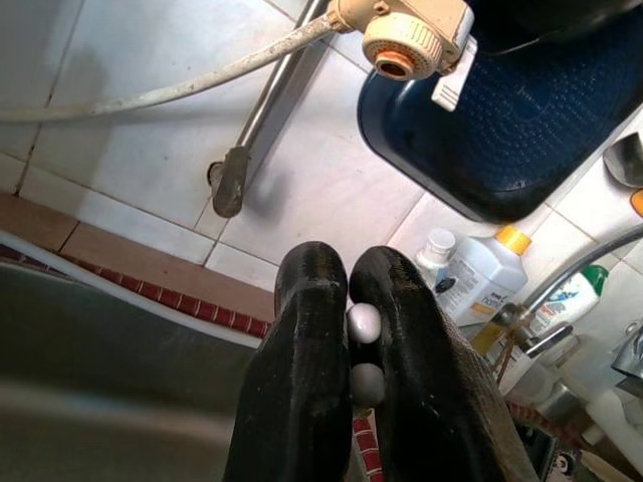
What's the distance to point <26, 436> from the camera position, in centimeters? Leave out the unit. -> 36.9
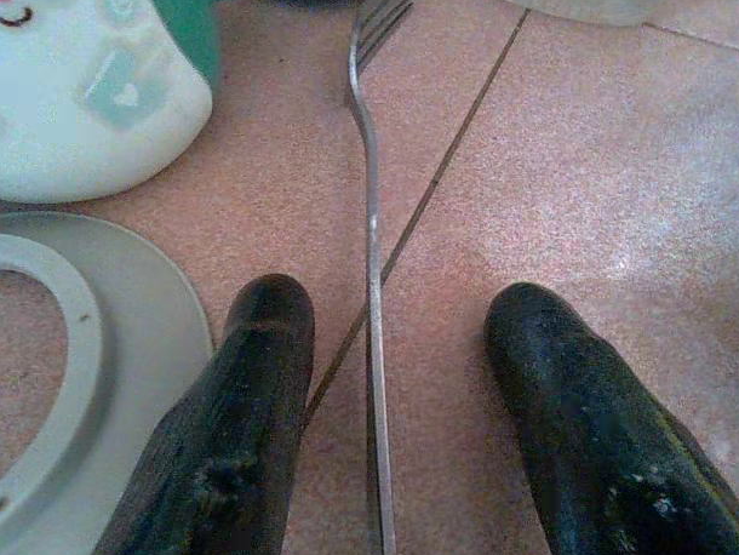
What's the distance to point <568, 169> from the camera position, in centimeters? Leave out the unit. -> 13.4
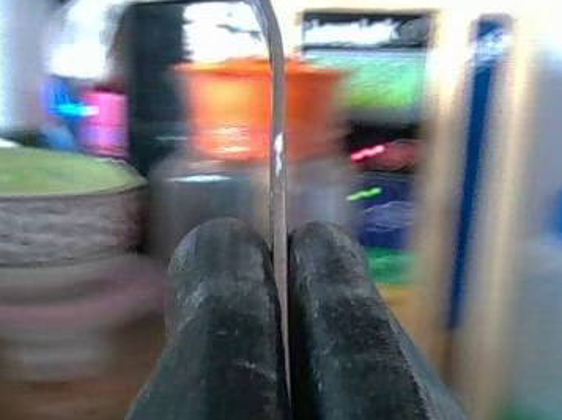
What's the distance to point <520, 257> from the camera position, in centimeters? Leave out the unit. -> 33.2
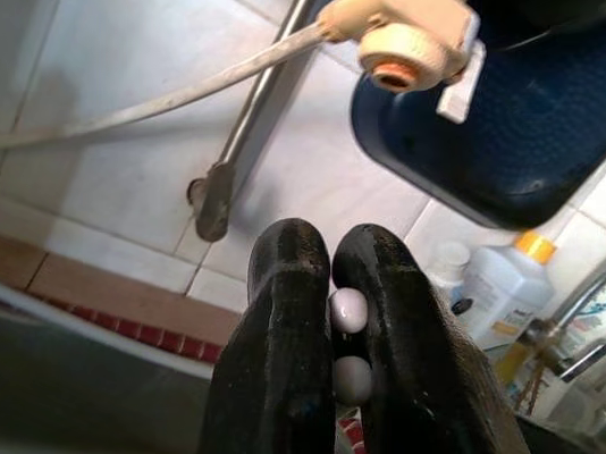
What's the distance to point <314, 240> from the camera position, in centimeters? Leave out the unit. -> 9.3
